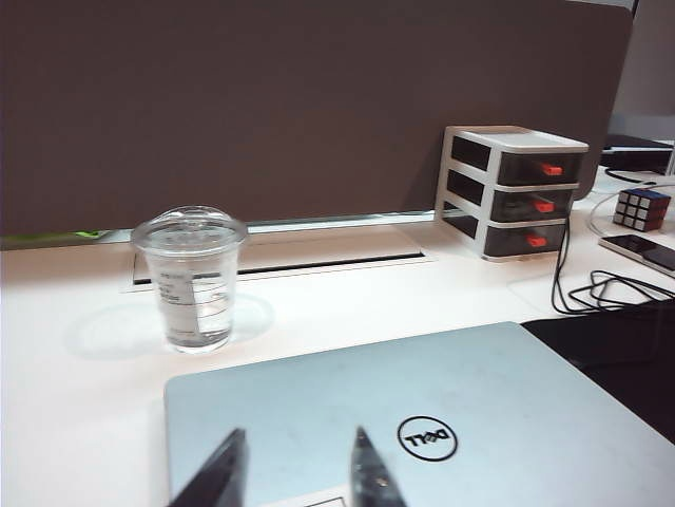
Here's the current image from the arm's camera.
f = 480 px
Would lining up on the closed silver-grey Dell laptop seen at <443, 413> mean heading right?
1: No
2: Yes

2

Distance the end effector must still advance to draw level with the closed silver-grey Dell laptop seen at <443, 413>?
1: 11 cm
2: 18 cm

2

